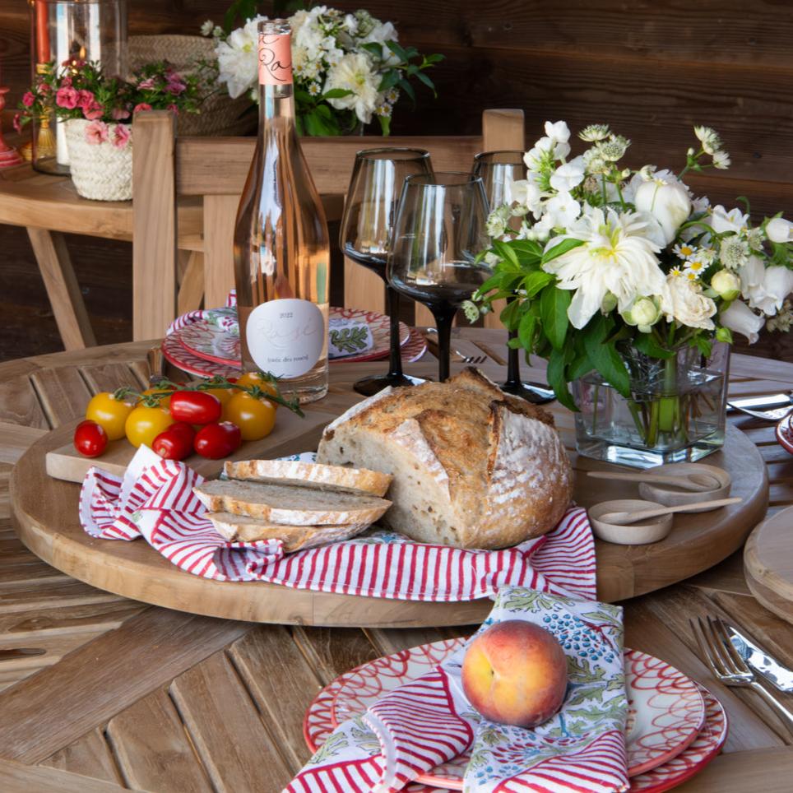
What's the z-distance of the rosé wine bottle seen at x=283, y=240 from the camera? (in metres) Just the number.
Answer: 1.619
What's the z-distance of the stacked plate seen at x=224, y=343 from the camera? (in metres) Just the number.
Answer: 1.691
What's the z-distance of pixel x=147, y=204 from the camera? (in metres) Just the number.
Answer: 1.989
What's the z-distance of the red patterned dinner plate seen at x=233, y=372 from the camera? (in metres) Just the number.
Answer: 1.644
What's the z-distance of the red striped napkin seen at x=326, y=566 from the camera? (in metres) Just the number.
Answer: 1.261
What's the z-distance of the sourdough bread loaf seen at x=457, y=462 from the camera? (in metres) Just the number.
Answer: 1.302
